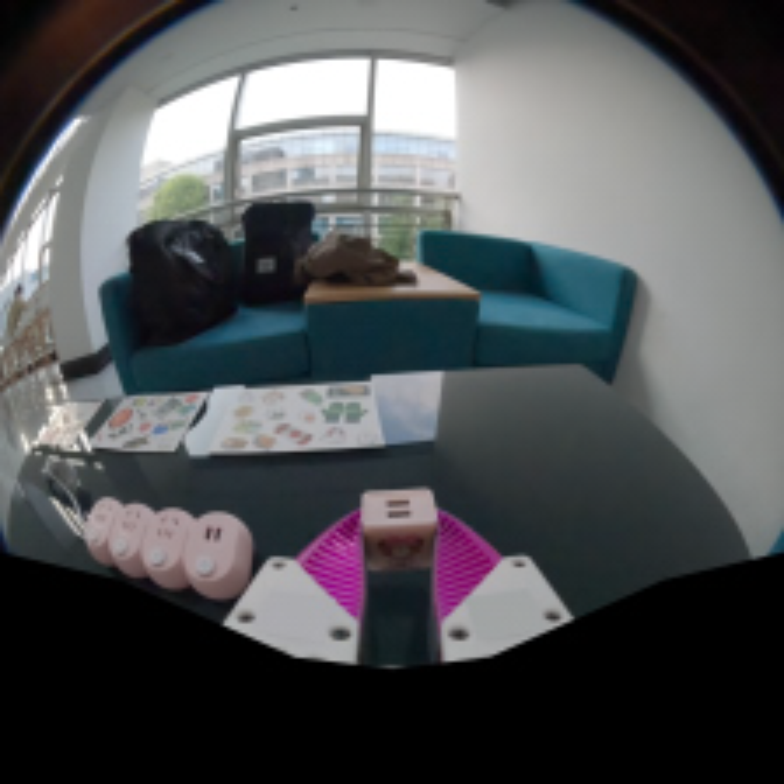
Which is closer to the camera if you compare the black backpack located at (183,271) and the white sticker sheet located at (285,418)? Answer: The white sticker sheet.
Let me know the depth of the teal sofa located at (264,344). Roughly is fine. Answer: 0.73 meters.
